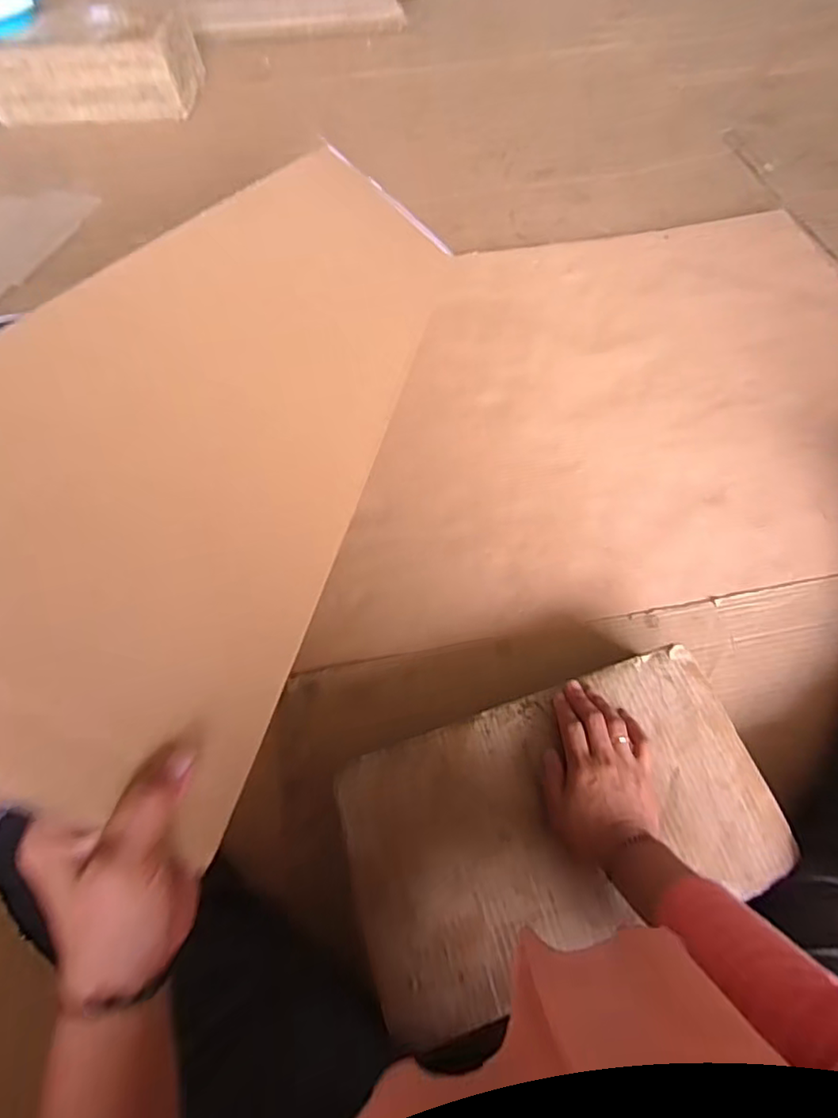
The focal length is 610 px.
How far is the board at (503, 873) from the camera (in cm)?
53.4
